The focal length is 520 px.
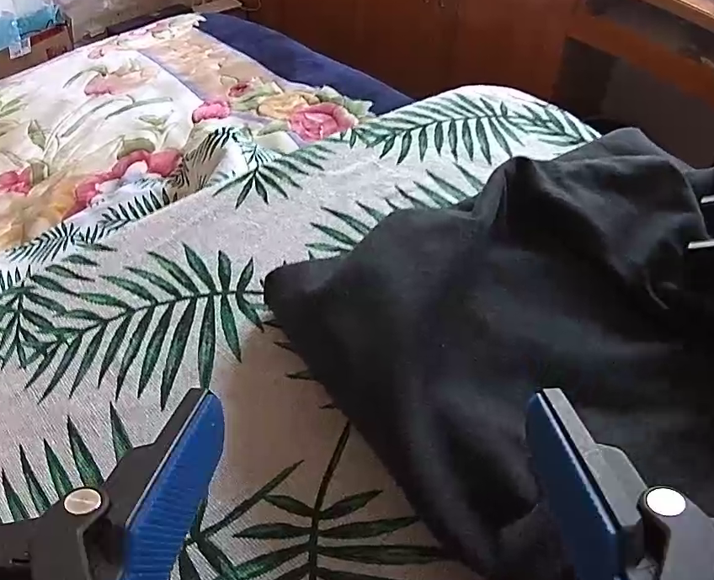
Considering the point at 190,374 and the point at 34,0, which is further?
the point at 34,0

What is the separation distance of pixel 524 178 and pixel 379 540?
14.8 cm

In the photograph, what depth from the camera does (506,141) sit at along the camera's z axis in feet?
0.918

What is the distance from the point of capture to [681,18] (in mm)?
788

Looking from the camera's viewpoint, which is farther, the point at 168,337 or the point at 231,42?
the point at 231,42

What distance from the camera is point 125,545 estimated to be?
66 millimetres

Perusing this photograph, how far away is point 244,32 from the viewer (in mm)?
1061

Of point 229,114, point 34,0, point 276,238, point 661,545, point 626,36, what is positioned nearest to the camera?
point 661,545

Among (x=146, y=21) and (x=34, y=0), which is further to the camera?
(x=146, y=21)

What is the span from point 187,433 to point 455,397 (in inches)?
3.32

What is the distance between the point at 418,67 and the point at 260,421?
1375 mm

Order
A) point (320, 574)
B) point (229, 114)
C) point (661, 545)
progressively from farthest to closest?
1. point (229, 114)
2. point (320, 574)
3. point (661, 545)

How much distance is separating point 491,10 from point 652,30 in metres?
0.397

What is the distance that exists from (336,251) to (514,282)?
7.5 centimetres

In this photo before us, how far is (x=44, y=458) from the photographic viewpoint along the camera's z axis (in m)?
0.148

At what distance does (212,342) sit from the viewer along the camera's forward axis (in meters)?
0.184

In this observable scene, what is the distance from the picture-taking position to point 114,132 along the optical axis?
29.84 inches

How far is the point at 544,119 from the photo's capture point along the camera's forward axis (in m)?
0.298

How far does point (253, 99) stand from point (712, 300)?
80.2 centimetres

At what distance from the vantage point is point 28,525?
68 millimetres

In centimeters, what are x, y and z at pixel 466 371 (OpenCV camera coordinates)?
(3.4, 2.6, 15.8)

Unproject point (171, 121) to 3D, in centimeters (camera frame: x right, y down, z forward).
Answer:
(-30.5, -27.1, 77.8)

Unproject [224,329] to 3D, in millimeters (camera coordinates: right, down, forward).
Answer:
(-49, 15, 189)
